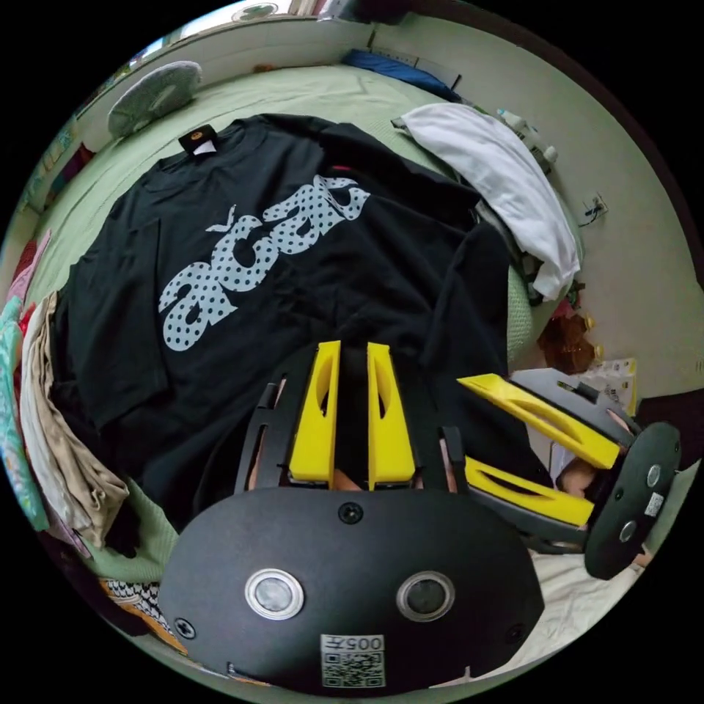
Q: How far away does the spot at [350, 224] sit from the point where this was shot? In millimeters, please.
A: Roughly 222 millimetres.
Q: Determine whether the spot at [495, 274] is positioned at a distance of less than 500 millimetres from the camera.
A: Yes.
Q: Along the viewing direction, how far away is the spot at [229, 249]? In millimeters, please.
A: Roughly 194 millimetres.
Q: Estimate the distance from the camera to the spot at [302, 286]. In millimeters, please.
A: Roughly 208 millimetres.
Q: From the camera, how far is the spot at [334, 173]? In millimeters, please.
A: Roughly 219 millimetres.
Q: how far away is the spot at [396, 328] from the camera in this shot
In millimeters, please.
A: Roughly 218 millimetres.
